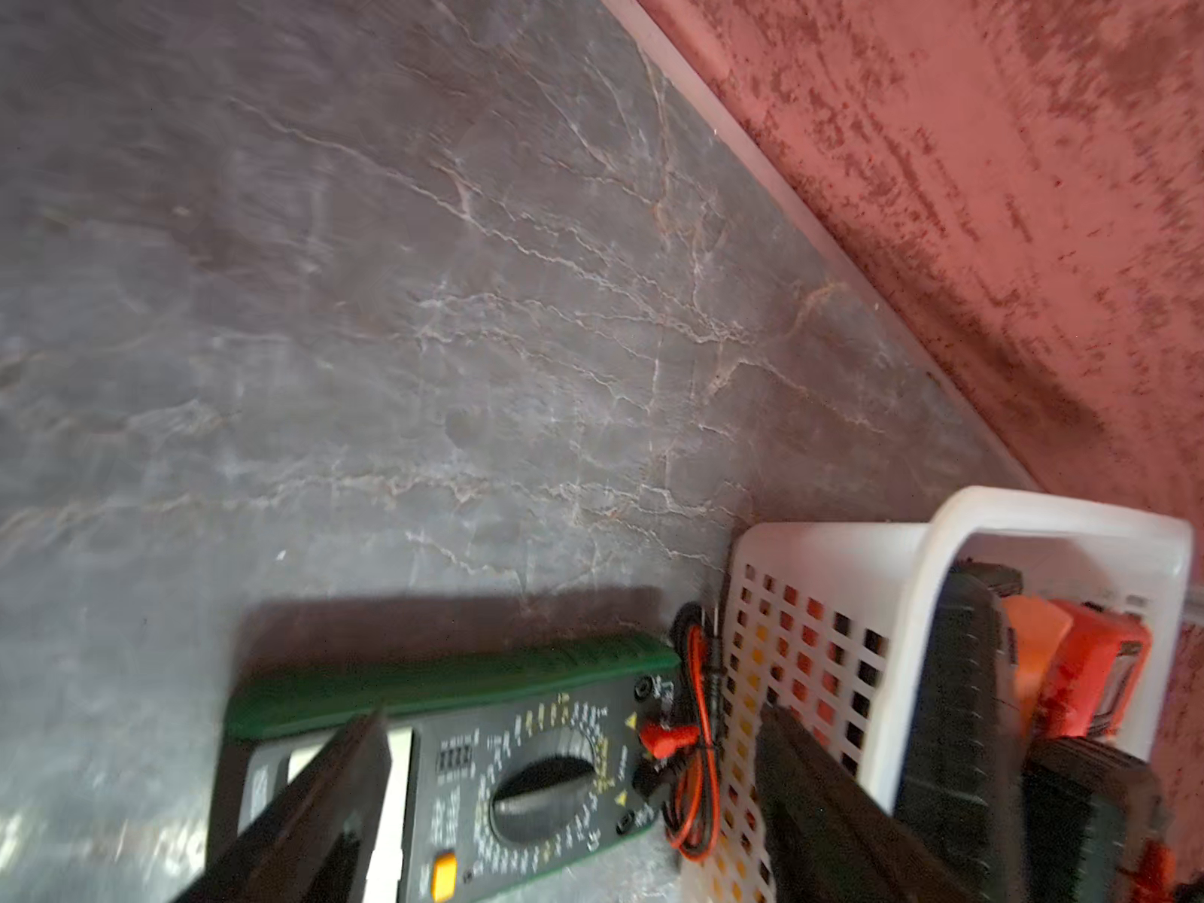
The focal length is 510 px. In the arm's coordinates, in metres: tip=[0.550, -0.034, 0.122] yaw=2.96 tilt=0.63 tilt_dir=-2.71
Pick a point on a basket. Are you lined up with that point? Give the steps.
Basket: at (907, 626)
Spot straight below the gripper: (423, 566)
Error right in the picture: about 0.115 m
Error up in the picture: about -0.007 m
Picture right, in the arm's axes = (cos(yaw), sin(yaw)) = (cos(2.96), sin(2.96)) = (-0.984, 0.181)
Picture up, in the arm's axes = (-sin(yaw), cos(yaw)) = (-0.181, -0.984)
Move = error right * picture right + error up * picture up = 0.115 * (-0.984, 0.181) + (-0.007) * (-0.181, -0.984) = (-0.112, 0.028) m
Target = tip + move = (0.550, -0.034) + (-0.112, 0.028) = (0.438, -0.006) m
Length of the move = sqrt((-0.112)^2 + 0.028^2) = 0.115 m
Lined up (within 0.02 m)? 0.115 >= 0.02, so no
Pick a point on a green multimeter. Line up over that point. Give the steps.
Green multimeter: at (515, 773)
Spot straight below the gripper: (423, 566)
Error right in the picture: about 0.023 m
Error up in the picture: about -0.069 m
Picture right, in the arm's axes = (cos(yaw), sin(yaw)) = (cos(2.96), sin(2.96)) = (-0.984, 0.181)
Picture up, in the arm's axes = (-sin(yaw), cos(yaw)) = (-0.181, -0.984)
Move = error right * picture right + error up * picture up = 0.023 * (-0.984, 0.181) + (-0.069) * (-0.181, -0.984) = (-0.010, 0.072) m
Target = tip + move = (0.550, -0.034) + (-0.010, 0.072) = (0.540, 0.038) m
Length of the move = sqrt((-0.010)^2 + 0.072^2) = 0.073 m
Lined up before moving (within 0.02 m)? 0.073 >= 0.02, so no
